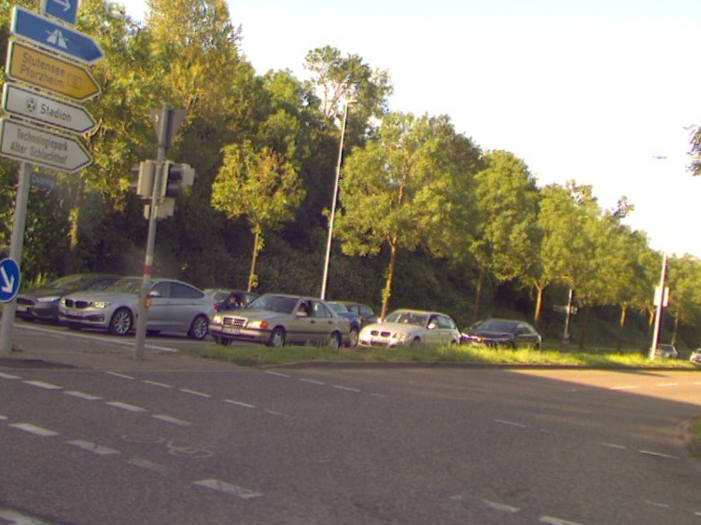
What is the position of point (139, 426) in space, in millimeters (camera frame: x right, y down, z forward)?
(-2046, 1532, 8740)

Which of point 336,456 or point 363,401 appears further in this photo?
point 363,401

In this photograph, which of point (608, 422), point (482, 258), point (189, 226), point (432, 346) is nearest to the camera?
point (608, 422)

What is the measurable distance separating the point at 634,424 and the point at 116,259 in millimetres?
32896

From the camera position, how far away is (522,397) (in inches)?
737

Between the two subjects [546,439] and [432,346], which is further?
[432,346]

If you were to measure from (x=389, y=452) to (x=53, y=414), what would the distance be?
346 centimetres

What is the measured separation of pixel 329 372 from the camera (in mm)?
17804

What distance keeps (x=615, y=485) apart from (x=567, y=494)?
4.24ft

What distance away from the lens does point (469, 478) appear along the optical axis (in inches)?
347

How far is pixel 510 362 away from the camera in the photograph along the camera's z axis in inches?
1102

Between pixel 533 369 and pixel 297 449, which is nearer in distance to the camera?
pixel 297 449

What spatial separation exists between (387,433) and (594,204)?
70.7m

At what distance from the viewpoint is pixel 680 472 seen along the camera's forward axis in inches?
449

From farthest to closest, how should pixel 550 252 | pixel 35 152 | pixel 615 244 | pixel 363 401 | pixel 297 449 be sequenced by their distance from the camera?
1. pixel 615 244
2. pixel 550 252
3. pixel 363 401
4. pixel 35 152
5. pixel 297 449

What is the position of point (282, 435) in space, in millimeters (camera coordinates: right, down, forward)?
(-731, 1769, 9676)

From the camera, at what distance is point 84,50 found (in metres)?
13.1

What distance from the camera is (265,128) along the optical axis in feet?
204

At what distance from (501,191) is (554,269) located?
10553 millimetres

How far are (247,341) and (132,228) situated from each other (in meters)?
25.0

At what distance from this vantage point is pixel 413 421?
12.4 m

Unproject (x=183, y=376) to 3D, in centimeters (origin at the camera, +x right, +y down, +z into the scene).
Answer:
(-255, 167, 1382)

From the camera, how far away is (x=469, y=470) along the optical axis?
922 centimetres
